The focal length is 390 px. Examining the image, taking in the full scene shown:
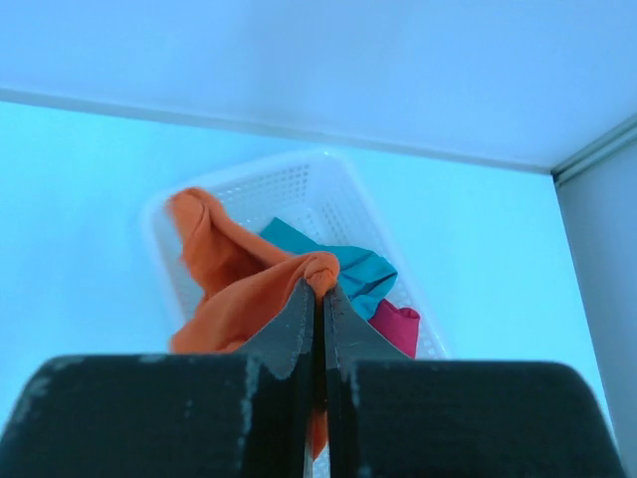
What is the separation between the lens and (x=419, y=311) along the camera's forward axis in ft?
1.476

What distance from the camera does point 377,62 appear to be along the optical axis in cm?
50.5

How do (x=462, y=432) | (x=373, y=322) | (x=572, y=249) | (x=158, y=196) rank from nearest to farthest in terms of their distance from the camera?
(x=462, y=432), (x=158, y=196), (x=373, y=322), (x=572, y=249)

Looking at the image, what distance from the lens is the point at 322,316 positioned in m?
0.107

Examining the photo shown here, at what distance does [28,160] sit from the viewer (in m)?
0.506

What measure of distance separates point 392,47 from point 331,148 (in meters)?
0.146

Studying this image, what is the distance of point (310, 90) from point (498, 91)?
0.881ft

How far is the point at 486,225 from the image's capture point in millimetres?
647

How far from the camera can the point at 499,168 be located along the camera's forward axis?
0.700 m

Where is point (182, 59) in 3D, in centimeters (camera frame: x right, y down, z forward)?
(-18.1, -23.5, 49.6)

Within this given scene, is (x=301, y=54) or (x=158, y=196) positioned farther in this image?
(x=301, y=54)

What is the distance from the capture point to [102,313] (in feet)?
1.519

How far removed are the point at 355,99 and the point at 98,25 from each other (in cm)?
33.5

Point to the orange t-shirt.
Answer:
(239, 289)

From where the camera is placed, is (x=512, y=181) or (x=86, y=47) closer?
(x=86, y=47)

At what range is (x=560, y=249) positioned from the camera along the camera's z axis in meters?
0.668

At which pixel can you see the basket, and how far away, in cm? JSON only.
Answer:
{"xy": [328, 189], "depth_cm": 53.2}

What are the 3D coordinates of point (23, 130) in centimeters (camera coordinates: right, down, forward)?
(-40.4, -15.0, 51.8)

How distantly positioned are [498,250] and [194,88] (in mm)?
528
